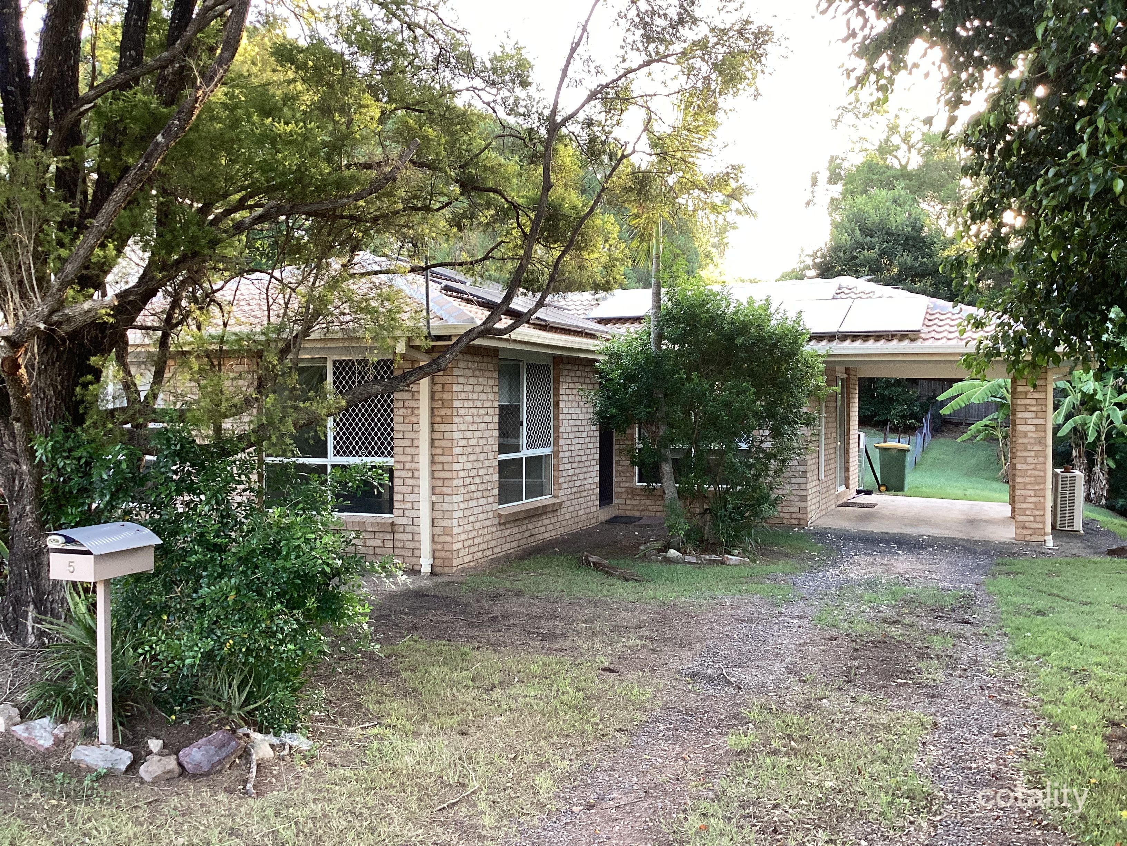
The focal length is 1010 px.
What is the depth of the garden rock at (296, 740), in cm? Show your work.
Edges: (282, 733), (311, 747)
Actual span ≈ 16.4 cm
Span in pixels = sqrt((311 - 282)^2 + (747 - 733)^2) = 32 px
Distance from the camera = focal length * actual span / span in pixels = 1010 * 16.4 / 32 = 517.6 cm
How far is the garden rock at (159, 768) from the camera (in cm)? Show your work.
Edges: (138, 770), (181, 770)
Actual span ≈ 19.9 cm
Span in pixels = 181 - 138 = 43 px
Distance from the camera = focal length * actual span / span in pixels = 1010 * 19.9 / 43 = 467.4 cm
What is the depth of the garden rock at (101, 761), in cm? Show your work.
Edges: (71, 752), (130, 762)
Actual span ≈ 28.6 cm
Span in pixels = sqrt((130 - 71)^2 + (762 - 752)^2) = 60 px
Distance from the camera = focal length * actual span / span in pixels = 1010 * 28.6 / 60 = 481.4 cm
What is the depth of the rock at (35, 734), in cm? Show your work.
Edges: (10, 731), (53, 731)
Actual span ≈ 22.0 cm
Span in pixels = 53 - 10 = 43 px
Distance from the camera = focal length * actual span / span in pixels = 1010 * 22.0 / 43 = 516.7 cm
